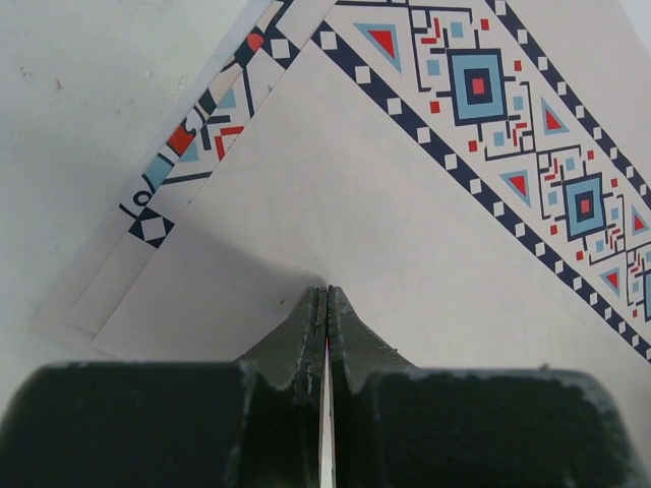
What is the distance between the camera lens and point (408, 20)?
166 millimetres

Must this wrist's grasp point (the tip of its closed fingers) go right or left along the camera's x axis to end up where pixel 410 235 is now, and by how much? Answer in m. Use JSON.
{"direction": "right", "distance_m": 0.036}

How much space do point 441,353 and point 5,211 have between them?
0.17m

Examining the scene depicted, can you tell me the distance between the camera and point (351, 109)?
15.7cm

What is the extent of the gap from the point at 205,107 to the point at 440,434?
0.13 m

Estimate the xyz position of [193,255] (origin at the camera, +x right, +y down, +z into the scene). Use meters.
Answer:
(-0.045, 0.003, 0.134)

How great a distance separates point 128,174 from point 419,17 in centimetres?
13.4

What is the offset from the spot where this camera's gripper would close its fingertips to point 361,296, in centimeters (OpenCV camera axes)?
(1.4, 0.2, 1.3)

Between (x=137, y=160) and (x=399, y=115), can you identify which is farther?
(x=399, y=115)

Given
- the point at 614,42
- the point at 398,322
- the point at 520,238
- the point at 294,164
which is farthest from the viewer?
the point at 614,42

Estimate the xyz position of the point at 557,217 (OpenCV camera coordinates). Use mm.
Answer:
(124, -17, 212)

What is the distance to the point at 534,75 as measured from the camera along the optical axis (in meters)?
0.20

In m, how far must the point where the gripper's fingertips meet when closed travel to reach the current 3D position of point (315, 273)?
0.01

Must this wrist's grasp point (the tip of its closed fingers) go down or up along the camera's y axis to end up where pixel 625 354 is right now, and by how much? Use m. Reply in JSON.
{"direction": "down", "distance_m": 0.048}

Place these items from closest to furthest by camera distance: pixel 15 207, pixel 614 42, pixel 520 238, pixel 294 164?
pixel 15 207
pixel 294 164
pixel 520 238
pixel 614 42

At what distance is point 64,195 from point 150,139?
30mm

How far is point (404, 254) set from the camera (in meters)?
0.17

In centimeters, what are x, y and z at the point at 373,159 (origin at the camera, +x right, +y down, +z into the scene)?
(1.9, -3.6, 16.2)

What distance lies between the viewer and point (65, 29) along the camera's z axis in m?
0.12

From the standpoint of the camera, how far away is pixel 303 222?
15.1 cm

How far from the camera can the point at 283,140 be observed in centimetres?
14.6

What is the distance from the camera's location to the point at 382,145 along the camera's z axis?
16.4 centimetres

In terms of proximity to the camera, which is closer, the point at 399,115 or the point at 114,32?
the point at 114,32

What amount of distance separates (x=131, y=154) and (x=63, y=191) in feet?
0.07

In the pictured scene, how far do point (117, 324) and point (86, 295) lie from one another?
0.042 ft

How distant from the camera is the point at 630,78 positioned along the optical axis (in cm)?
23.3

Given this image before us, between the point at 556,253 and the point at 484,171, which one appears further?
the point at 556,253
